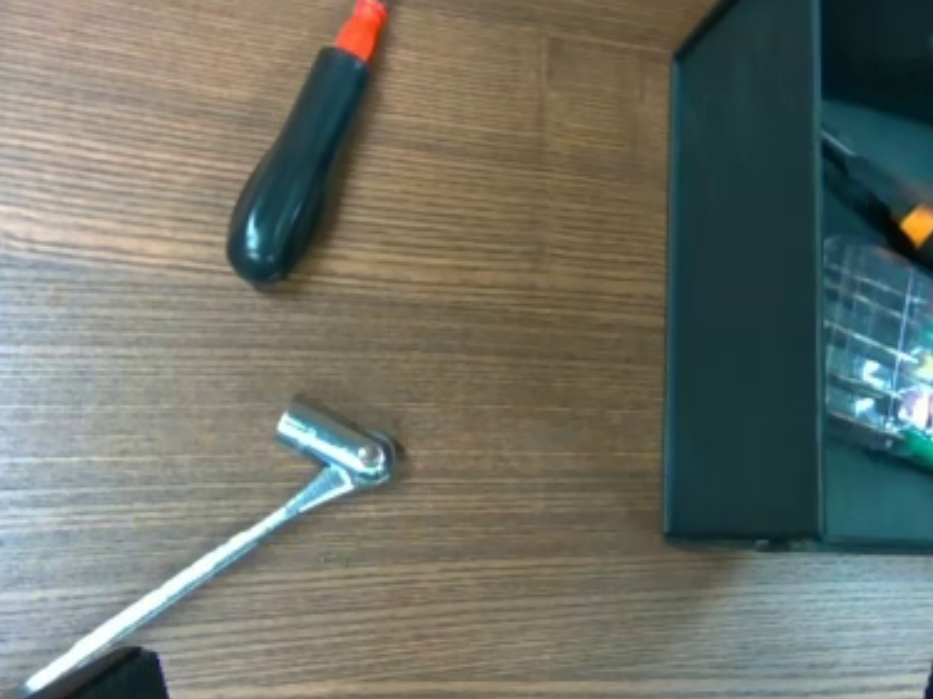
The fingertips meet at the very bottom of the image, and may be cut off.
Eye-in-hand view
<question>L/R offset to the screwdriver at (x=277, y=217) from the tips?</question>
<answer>7.7 cm left</answer>
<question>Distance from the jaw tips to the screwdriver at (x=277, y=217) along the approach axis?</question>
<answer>Around 15.6 cm</answer>
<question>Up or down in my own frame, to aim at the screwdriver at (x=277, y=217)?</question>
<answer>Up</answer>
